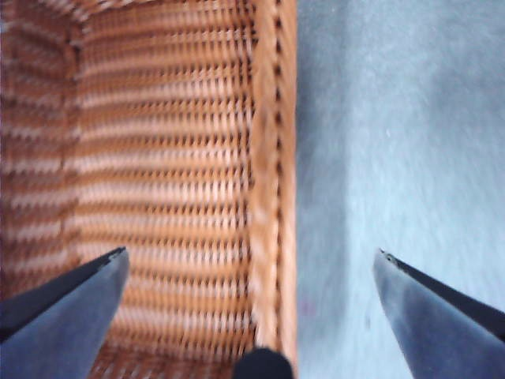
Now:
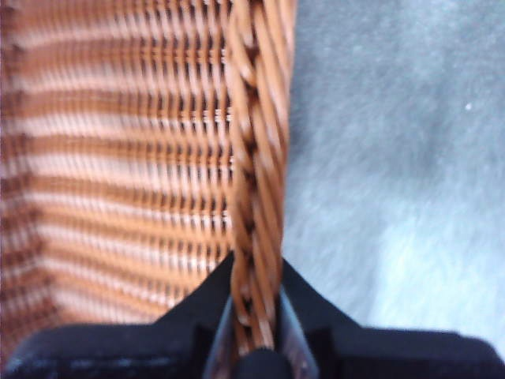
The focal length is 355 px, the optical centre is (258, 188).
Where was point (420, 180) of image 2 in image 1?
[364, 181]
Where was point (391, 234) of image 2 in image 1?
[350, 219]
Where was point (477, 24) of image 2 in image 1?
[387, 85]
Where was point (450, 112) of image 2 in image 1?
[377, 137]
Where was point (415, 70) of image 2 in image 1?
[354, 113]
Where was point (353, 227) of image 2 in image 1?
[325, 217]
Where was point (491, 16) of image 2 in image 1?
[395, 80]
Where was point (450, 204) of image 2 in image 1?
[384, 195]
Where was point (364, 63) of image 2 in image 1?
[324, 109]
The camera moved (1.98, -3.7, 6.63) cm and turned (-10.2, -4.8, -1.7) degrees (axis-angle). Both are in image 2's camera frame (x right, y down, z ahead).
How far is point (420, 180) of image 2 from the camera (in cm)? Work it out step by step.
Same point in image 1: (364, 181)
Lens distortion: small
Corrected for the turn = (364, 181) rotated by (10.2, 4.8, 1.7) degrees = (401, 119)
Shift in y = 119 − 180 = -61 px
Pixels from centre = 119 − 188 = -69 px
Depth = (focal length × move down − pixels from centre × move ahead) ÷ shift = (355 × (-3.7) − (-69) × 6.63) ÷ (-61) = (-1313.5 − (-457.47)) ÷ (-61) = -856.03 ÷ (-61) = 14.0 cm
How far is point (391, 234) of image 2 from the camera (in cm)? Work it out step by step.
Same point in image 1: (350, 219)
Lens distortion: small
Corrected for the turn = (350, 219) rotated by (10.2, 4.8, 1.7) degrees = (382, 159)
Shift in y = 159 − 234 = -75 px
Pixels from centre = 159 − 188 = -29 px
Depth = (focal length × move down − pixels from centre × move ahead) ÷ shift = (355 × (-3.7) − (-29) × 6.63) ÷ (-75) = (-1313.5 − (-192.27)) ÷ (-75) = -1121.23 ÷ (-75) = 14.9 cm
